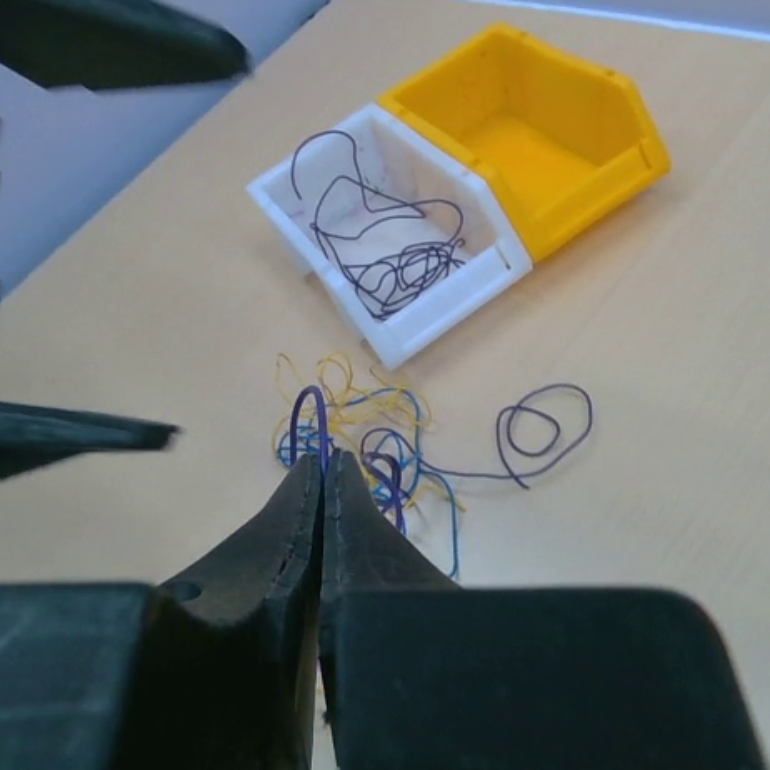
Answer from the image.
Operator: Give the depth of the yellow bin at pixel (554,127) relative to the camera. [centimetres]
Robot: 52.0 cm
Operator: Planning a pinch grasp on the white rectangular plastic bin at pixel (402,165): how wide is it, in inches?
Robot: 4.8 in
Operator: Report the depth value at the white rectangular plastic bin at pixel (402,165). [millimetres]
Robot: 503 mm
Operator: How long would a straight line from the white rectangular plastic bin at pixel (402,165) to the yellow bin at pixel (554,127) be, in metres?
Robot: 0.128 m
